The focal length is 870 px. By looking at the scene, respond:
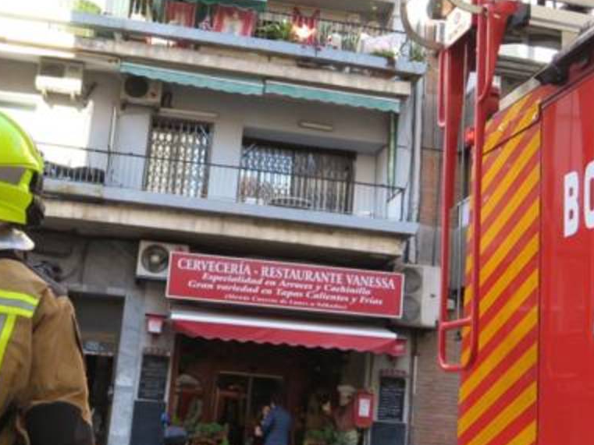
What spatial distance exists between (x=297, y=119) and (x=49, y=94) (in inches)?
169

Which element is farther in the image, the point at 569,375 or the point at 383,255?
the point at 383,255

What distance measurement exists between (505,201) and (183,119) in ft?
43.6

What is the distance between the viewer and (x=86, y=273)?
1457 centimetres

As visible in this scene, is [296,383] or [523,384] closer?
[523,384]

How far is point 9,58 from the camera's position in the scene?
48.2ft

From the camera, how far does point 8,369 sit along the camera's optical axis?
76.4 inches

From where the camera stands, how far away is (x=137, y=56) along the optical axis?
14.4 metres

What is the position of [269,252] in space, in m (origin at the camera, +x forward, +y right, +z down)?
(15.03, -0.47, 0.51)

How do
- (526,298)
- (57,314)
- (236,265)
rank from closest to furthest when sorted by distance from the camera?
(57,314) → (526,298) → (236,265)

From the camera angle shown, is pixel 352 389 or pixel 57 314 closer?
pixel 57 314

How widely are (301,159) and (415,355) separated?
13.6 feet

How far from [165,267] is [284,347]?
111 inches

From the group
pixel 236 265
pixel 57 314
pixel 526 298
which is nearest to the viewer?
pixel 57 314

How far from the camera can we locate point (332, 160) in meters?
16.3

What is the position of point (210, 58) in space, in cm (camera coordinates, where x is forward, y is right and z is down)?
(1458, -145, -274)

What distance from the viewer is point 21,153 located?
215 cm

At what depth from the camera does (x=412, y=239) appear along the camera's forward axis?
1567 centimetres

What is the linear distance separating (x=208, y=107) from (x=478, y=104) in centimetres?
1325

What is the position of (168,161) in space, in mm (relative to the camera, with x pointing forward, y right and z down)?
(15238, -2238, -1064)

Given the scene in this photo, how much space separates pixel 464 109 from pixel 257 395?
44.0ft

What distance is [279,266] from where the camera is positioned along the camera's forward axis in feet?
47.9

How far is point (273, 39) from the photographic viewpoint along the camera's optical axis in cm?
1552
